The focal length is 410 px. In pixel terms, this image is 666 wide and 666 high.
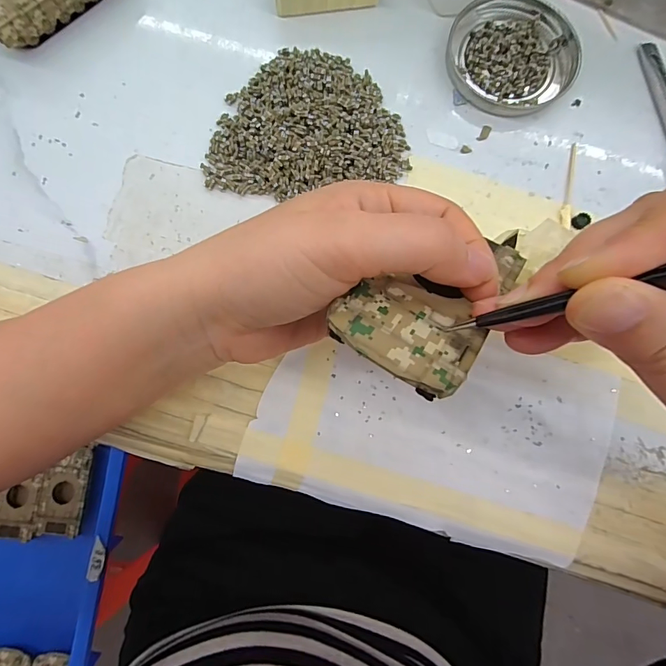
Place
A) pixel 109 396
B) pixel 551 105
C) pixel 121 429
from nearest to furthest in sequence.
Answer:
pixel 109 396 < pixel 121 429 < pixel 551 105

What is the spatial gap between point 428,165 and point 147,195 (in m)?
0.17

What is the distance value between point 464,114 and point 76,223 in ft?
0.80

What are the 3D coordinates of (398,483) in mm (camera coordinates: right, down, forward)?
(33, 79, 225)

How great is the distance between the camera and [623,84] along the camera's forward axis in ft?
0.89

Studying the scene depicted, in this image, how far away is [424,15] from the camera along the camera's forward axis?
262 millimetres

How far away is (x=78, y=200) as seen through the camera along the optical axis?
0.23 meters

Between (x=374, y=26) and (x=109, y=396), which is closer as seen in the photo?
(x=109, y=396)

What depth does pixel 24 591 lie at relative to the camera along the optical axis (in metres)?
0.44

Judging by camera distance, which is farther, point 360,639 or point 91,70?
point 360,639

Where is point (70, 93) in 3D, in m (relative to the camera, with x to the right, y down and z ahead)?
(-0.160, -0.146, 0.233)

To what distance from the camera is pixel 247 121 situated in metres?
0.23

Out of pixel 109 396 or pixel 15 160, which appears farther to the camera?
pixel 15 160

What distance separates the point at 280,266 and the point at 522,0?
276 millimetres

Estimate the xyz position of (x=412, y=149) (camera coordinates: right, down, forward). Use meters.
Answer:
(0.047, -0.112, 0.251)

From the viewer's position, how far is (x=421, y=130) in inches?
10.00

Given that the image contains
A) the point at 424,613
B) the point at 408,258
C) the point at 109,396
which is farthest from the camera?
the point at 424,613

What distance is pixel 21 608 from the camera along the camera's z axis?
1.426 feet

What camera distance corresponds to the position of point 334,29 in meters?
0.26

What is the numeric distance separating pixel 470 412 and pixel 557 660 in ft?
3.62

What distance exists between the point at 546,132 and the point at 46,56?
31.3cm

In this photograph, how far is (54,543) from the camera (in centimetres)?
44.4

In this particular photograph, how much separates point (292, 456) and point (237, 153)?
0.17m
